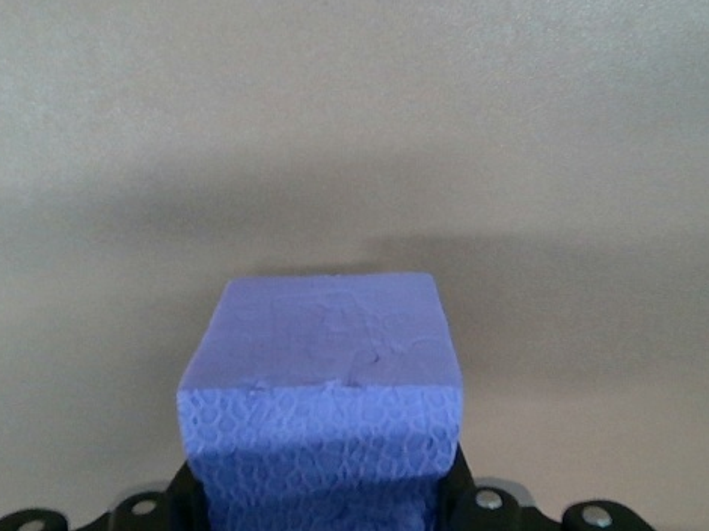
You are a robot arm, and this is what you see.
From the camera's point of view, which is nearer: pixel (276, 317) or pixel (38, 205)?
Answer: pixel (276, 317)
For my depth test, please say which of pixel (451, 433) and pixel (76, 374) is the farther object.
Answer: pixel (76, 374)
How much is the distance from pixel (76, 374) to the purple block at (322, 397)? Give it in cm.
Answer: 17.3 cm
Where along the depth axis is the purple block at (322, 397), counting from the camera? Give it in cm.
Answer: 11.8 cm
What is the depth value of pixel (269, 79)? Give it in cm.
Answer: 20.6 cm
Compute the depth of pixel (525, 222) in camera coordinates. Give it in cm.
Answer: 21.4 cm
